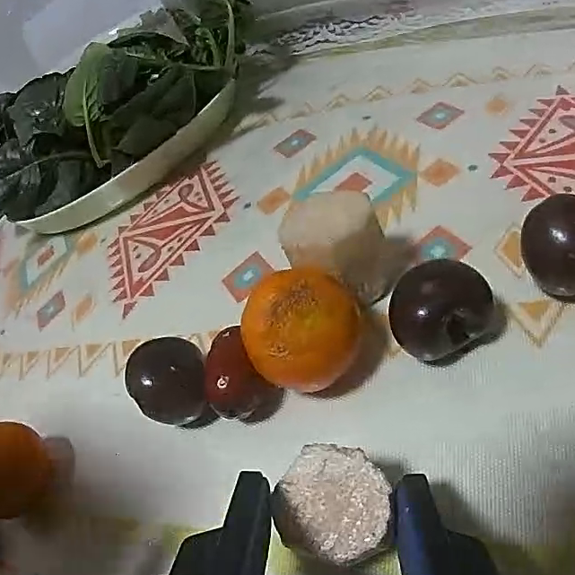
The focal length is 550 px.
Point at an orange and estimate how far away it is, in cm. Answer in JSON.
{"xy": [301, 320], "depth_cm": 14.0}
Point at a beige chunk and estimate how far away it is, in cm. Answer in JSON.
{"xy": [332, 498], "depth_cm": 11.5}
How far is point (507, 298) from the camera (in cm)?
15.7
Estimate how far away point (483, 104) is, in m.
0.224
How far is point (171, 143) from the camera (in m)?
0.261
